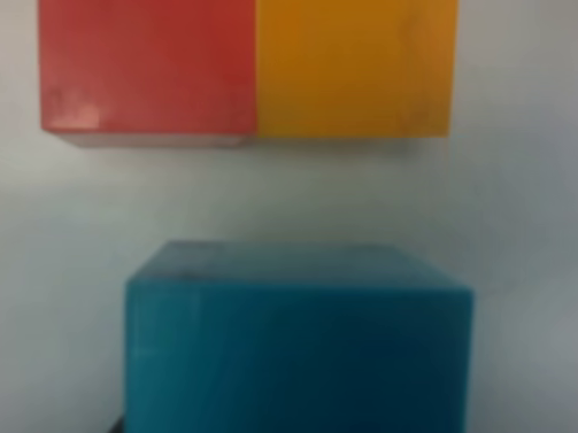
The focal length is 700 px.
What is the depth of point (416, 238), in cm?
18.9
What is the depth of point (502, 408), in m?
0.201
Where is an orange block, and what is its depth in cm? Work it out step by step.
Location: (354, 64)
Edge pixels: (257, 64), (453, 64)
Size in pixels = 453 - 257 = 196 px
Actual size: about 3.9 cm
Depth = focal length * actual size / size in pixels = 700 * 3.9 / 196 = 13.9 cm
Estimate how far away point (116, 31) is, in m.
0.135
